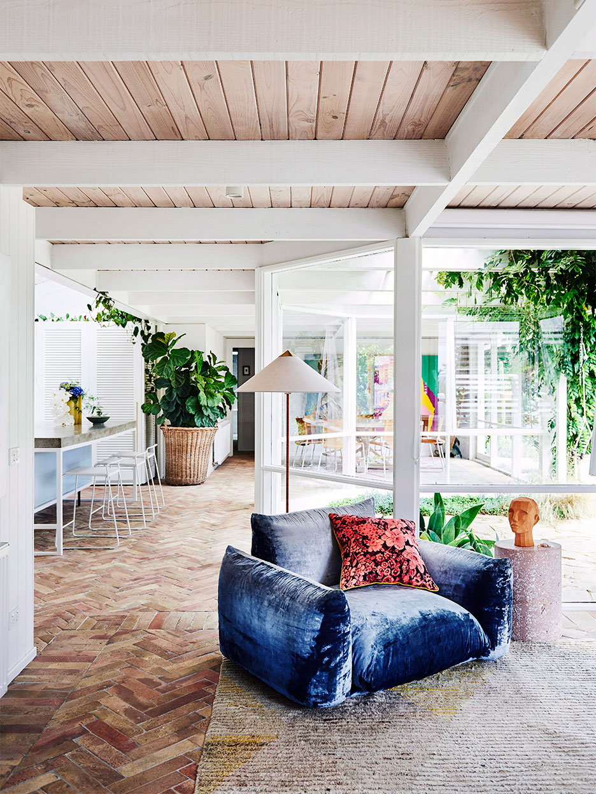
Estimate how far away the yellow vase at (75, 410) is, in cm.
648.8
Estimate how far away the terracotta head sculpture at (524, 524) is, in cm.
332.0
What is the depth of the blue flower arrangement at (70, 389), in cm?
644.1
